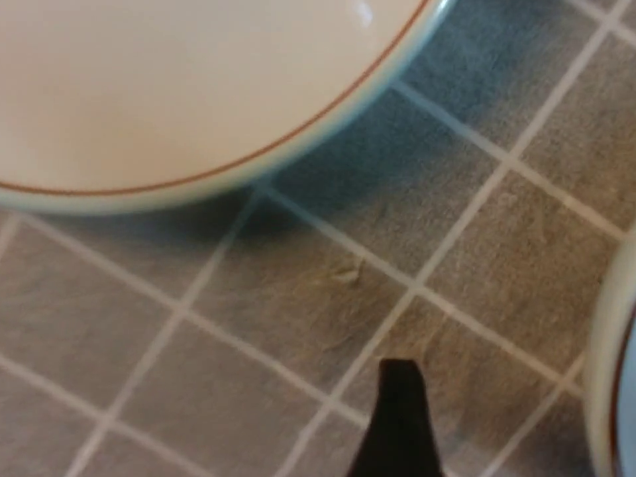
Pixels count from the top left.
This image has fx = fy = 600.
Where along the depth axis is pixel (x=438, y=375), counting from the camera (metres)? Approximately 0.162 meters.
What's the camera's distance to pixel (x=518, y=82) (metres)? It's roughly 0.148 meters from the lens.
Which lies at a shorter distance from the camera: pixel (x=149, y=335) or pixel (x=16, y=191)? Pixel (x=16, y=191) is closest.
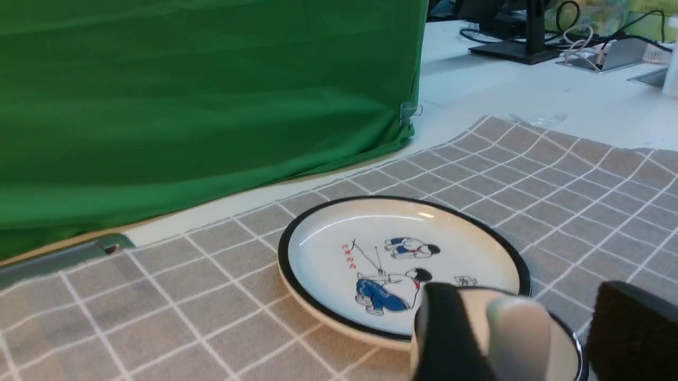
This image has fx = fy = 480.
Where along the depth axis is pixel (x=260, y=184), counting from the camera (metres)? Approximately 0.491 meters.
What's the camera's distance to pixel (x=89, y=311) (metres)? It's roughly 0.317 meters from the lens.
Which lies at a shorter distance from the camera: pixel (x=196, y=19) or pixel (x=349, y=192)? Pixel (x=196, y=19) is closest.
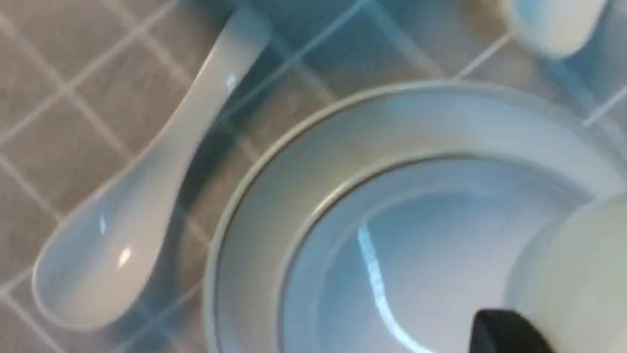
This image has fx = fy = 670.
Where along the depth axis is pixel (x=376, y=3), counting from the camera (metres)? Approximately 0.269 meters.
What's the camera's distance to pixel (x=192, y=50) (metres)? It's roughly 0.265 meters from the lens.
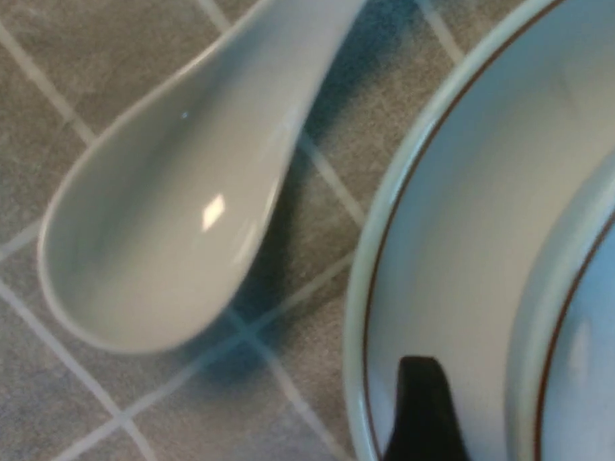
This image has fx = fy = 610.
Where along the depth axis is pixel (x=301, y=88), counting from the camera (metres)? Approximately 0.136 meters.
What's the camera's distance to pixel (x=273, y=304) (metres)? It's roughly 0.148 meters from the lens.
